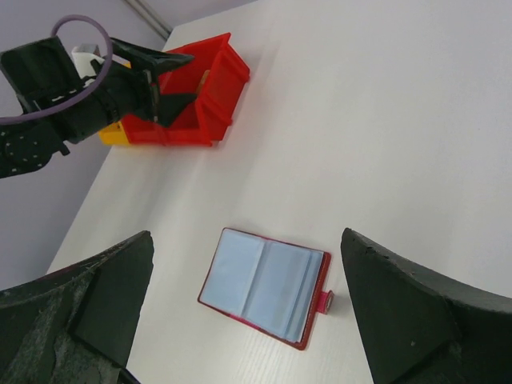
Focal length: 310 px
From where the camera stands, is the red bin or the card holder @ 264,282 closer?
The card holder
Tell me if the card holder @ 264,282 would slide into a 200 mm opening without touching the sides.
Yes
